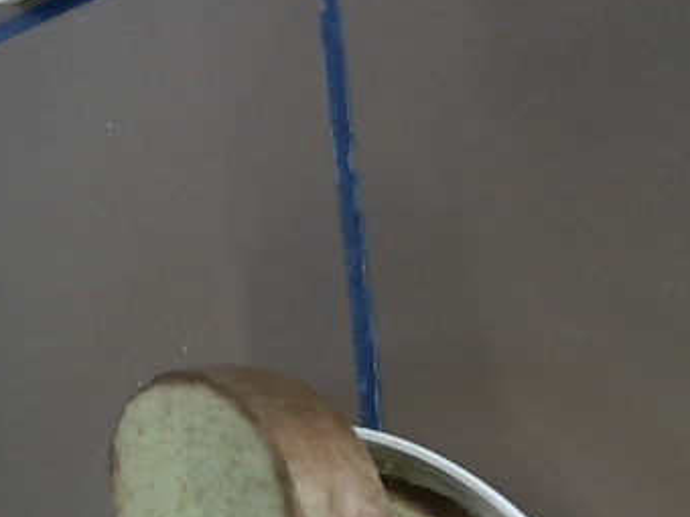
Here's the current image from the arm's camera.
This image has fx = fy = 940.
How much is the distance from the spot at pixel column 502, row 390 to the spot at pixel column 331, row 268 (inches)? Roughly is fine.
Answer:
Just about 3 inches.
From this vantage point, how far off is the spot at pixel column 652, row 27 (inches)? Roughly is fine.
Answer:
It's about 11 inches away.
How far is the spot at pixel column 486, row 94 from me, looking through this camera (inches)? Roughly is fine.
Answer:
Estimated at 12 inches.
